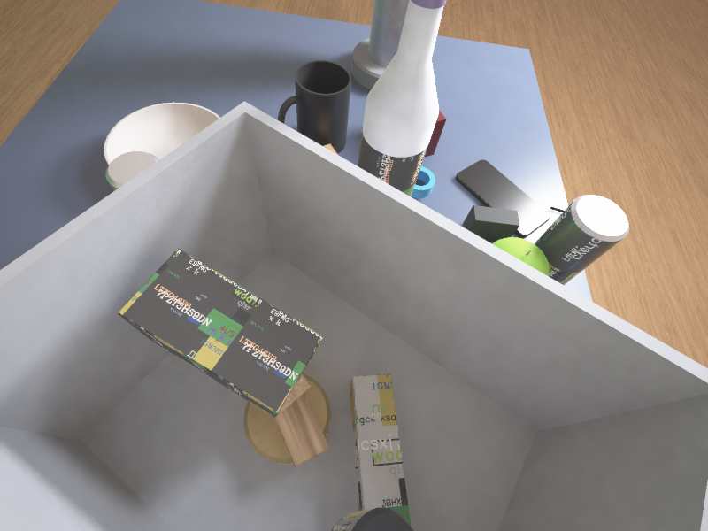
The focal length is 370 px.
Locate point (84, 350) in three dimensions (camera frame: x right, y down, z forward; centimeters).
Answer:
(-21.9, 6.9, 30.3)

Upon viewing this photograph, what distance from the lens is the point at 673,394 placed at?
250 millimetres

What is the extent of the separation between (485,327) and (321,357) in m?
0.19

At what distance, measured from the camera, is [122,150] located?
53.5 centimetres

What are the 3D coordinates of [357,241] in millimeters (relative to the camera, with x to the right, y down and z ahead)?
(3, -23, 350)

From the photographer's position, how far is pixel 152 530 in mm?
307

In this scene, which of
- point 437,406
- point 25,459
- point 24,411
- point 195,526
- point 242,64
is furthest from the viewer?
point 242,64

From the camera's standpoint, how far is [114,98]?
61.8cm

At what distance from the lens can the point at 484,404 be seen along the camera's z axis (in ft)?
1.38

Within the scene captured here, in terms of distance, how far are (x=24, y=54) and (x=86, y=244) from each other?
2595 millimetres

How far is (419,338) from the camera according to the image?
420 mm

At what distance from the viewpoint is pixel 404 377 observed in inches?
16.88

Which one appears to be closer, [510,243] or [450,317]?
[450,317]

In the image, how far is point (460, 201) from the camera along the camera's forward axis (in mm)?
574

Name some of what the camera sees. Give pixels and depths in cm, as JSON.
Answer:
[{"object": "mug", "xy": [319, 108], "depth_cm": 51.6}, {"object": "phone", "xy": [503, 196], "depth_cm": 57.6}, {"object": "box", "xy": [222, 330], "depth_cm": 26.8}]

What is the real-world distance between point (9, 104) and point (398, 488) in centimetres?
244.3

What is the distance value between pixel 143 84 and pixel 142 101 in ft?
0.15

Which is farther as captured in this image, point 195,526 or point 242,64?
point 242,64
